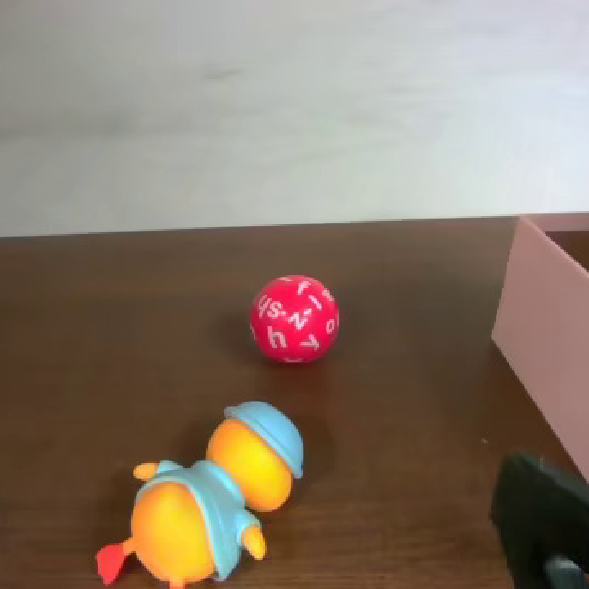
> What lateral offset separates the duck from the gripper's fingertips?
2.4 centimeters to the left.
> Operator question: is the blue hat @ column 265, row 419 to the gripper's left in this view?
Nope.
> What is the projected distance from the fingertips to the blue hat @ column 265, row 419 along the approach direction?
15.7 centimeters.
> Tell me whether the red ball is left or right of the end effector.
Right.
> How far does the hand need to go straight ahead to be even with the duck?
9.8 centimeters.
> Ignoring left-right and up-down, how far ahead of the fingers along the gripper's axis is the red ball?
25.6 centimeters.
> In the gripper's camera frame: up or down to point at the duck?
Down.
